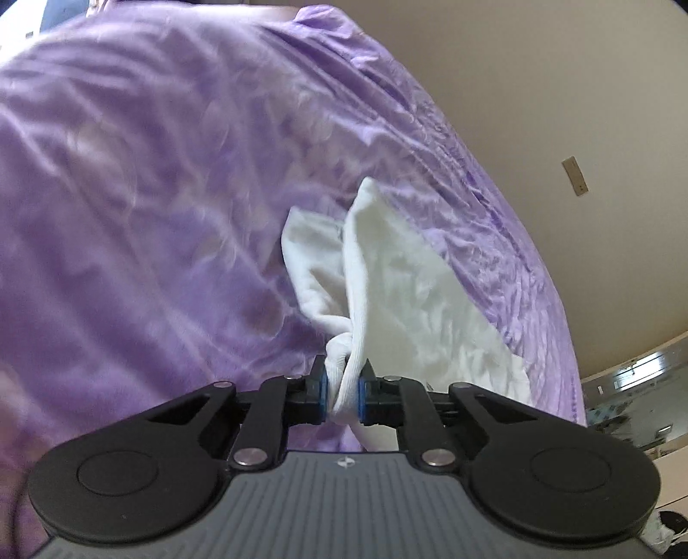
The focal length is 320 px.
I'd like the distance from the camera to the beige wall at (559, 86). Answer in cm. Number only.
116.1
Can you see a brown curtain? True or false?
False.
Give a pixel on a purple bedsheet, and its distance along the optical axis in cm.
(151, 193), 18.8 cm
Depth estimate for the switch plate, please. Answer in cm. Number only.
142.2
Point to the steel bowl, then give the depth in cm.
Not found.
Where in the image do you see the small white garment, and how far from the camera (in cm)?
(404, 296), 34.7 cm
